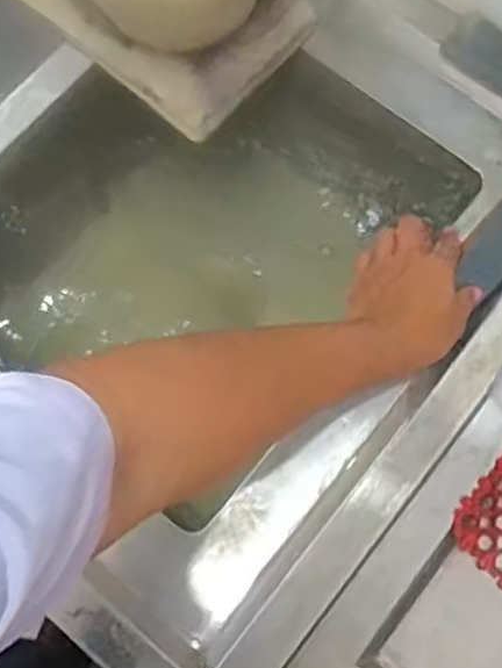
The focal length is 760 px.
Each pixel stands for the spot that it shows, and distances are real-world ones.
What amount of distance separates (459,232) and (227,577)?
1.277 feet

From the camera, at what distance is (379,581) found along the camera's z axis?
2.145ft

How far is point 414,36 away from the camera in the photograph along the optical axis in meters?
0.750

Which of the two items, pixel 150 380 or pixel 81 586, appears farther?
pixel 81 586

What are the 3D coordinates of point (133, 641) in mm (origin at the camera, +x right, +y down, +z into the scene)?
(-98, 259, 655)

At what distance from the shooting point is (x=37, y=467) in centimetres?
31.1

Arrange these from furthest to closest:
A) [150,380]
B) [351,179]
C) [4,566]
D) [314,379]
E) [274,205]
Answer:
[274,205] → [351,179] → [314,379] → [150,380] → [4,566]

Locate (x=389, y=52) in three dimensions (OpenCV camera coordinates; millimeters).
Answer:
(141, -286, 752)

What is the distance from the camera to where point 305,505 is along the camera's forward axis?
2.215 feet

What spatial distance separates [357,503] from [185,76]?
47.1 centimetres

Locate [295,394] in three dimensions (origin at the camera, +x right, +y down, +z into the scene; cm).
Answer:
(2.9, 3.9, 49.0)

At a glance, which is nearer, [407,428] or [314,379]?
[314,379]

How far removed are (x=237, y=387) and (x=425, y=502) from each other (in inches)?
11.55

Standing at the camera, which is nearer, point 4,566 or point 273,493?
point 4,566

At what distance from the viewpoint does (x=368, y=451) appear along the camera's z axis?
0.677m

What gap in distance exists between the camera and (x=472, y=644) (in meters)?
0.647

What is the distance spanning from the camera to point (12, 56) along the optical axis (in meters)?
1.243

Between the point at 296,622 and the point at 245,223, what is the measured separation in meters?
0.463

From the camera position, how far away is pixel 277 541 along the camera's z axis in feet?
2.199

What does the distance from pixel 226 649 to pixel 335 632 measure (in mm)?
93

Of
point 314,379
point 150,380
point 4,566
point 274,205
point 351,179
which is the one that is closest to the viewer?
point 4,566

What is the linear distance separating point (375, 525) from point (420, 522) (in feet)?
0.128

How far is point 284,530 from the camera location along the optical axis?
67.2 cm
